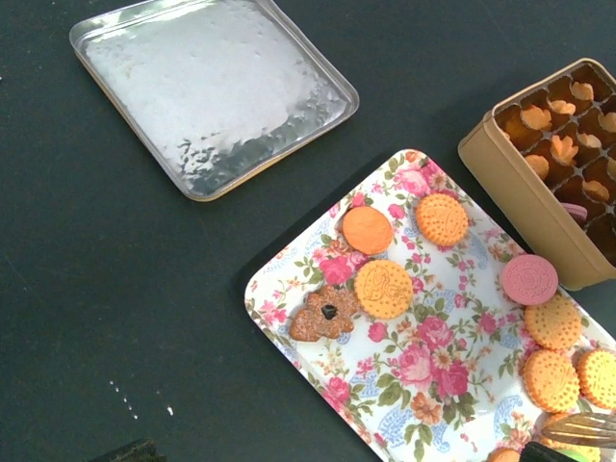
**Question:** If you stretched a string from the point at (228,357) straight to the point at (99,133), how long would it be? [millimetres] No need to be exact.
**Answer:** The vector from the point at (228,357) to the point at (99,133) has a length of 199 millimeters.

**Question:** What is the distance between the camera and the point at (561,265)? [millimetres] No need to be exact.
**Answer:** Measured from the camera, the point at (561,265) is 358 millimeters away.

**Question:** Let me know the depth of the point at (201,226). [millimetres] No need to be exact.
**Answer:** From where the picture was taken, the point at (201,226) is about 323 millimeters away.

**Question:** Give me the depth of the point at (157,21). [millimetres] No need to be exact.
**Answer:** As far as I can tell, the point at (157,21) is 385 millimeters from the camera.

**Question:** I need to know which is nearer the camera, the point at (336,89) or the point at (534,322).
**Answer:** Looking at the point at (336,89) and the point at (534,322), the camera sits closer to the point at (534,322).

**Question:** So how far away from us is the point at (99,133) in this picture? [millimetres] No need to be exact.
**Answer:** The camera is separated from the point at (99,133) by 335 millimeters.

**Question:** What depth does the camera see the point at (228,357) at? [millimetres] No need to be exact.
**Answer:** The depth of the point at (228,357) is 292 millimeters.

